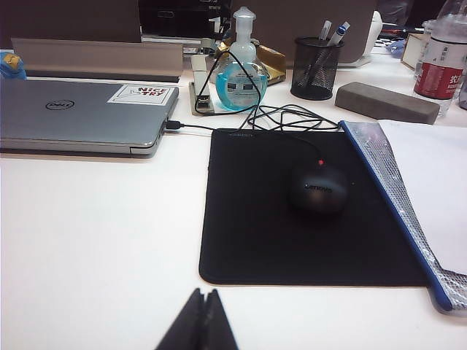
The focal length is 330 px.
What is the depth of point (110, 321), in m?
0.236
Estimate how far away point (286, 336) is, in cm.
23.3
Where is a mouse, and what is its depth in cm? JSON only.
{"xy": [318, 186], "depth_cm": 33.6}
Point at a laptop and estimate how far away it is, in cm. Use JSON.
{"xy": [49, 116], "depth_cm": 46.9}
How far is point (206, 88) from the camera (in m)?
0.561
